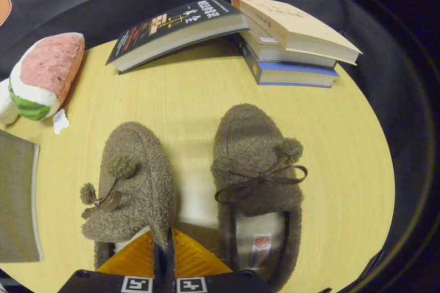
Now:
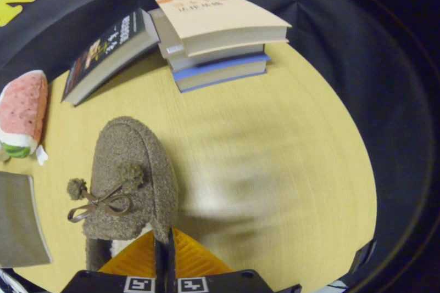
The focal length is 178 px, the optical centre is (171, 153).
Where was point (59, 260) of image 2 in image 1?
[51, 258]
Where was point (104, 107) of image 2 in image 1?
[161, 80]
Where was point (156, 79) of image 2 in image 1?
[228, 65]
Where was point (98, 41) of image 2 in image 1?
[164, 15]
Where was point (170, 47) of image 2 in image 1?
[262, 37]
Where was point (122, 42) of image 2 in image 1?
[206, 18]
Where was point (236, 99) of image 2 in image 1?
[307, 104]
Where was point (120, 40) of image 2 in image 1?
[203, 16]
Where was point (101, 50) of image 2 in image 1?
[174, 20]
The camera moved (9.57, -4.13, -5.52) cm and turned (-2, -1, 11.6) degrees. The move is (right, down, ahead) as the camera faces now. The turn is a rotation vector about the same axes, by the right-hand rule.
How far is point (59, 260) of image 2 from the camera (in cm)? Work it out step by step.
Match in image 1: (51, 258)
Lens distortion: too large to triangulate
Depth by eye ~ 26.6 cm
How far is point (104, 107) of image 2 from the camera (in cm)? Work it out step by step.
Match in image 1: (161, 80)
Lens distortion: too large to triangulate
Depth by eye ~ 33.7 cm
